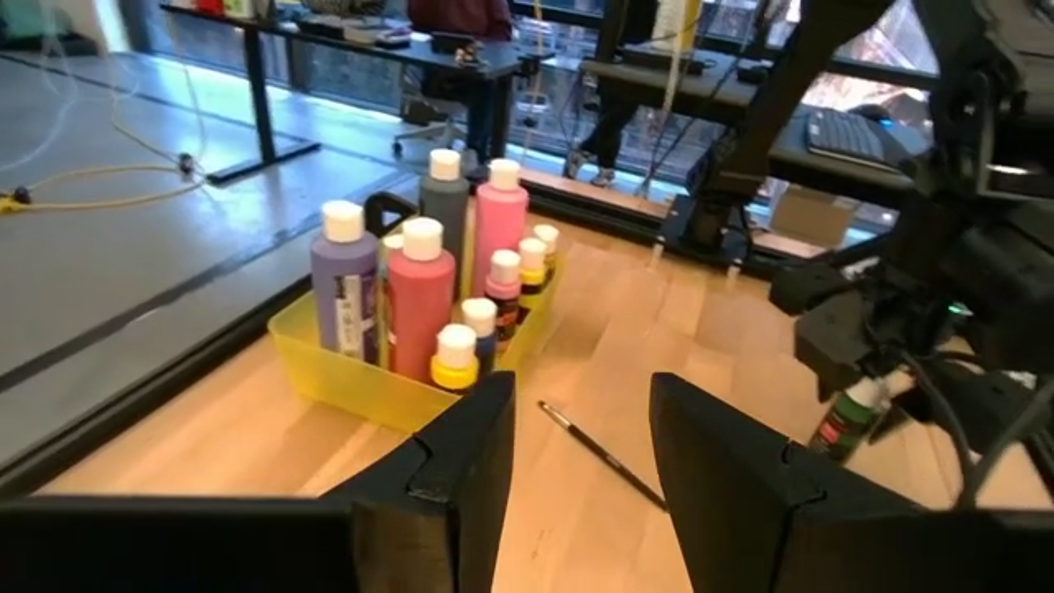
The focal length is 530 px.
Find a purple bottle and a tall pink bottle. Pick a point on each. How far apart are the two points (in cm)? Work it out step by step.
Purple bottle: at (346, 246), depth: about 39.1 cm
Tall pink bottle: at (499, 195), depth: about 50.9 cm
Gap in the image plane: about 12.2 cm
Depth gap = 50.9 - 39.1 = 11.8 cm
Total distance = sqrt(gap in the image plane^2 + depth gap^2) = sqrt(12.2^2 + 11.8^2) = 17.0 cm
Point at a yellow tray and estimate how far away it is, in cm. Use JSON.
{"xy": [338, 381], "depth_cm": 41.6}
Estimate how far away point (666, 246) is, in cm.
74.5
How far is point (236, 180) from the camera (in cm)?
272.8
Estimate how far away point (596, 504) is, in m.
0.398
